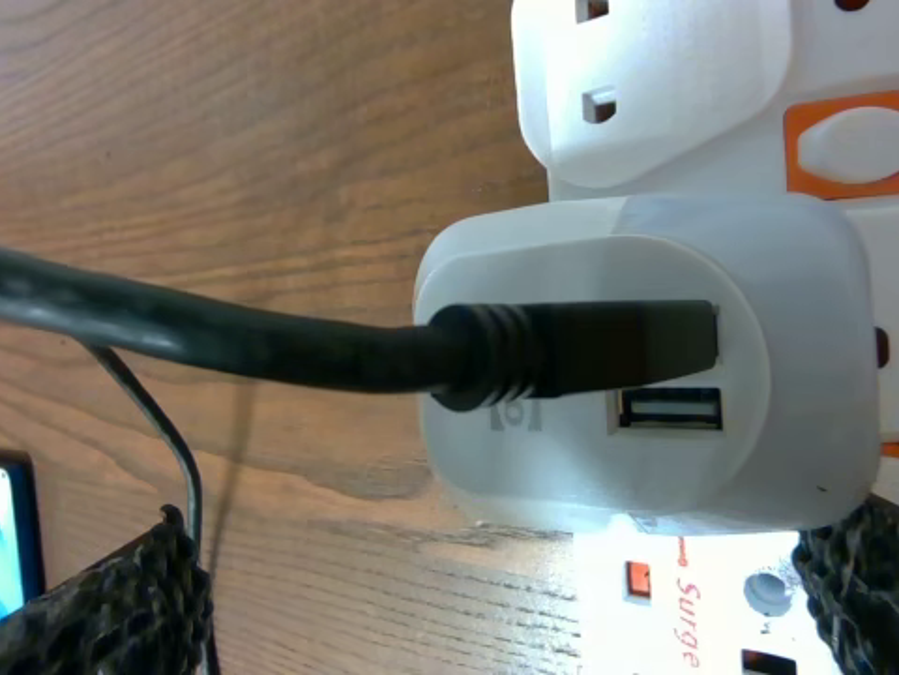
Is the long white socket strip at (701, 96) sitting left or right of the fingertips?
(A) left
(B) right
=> B
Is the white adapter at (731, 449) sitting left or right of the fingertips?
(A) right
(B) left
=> A
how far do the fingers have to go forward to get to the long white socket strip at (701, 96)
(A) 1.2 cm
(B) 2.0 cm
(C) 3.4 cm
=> C
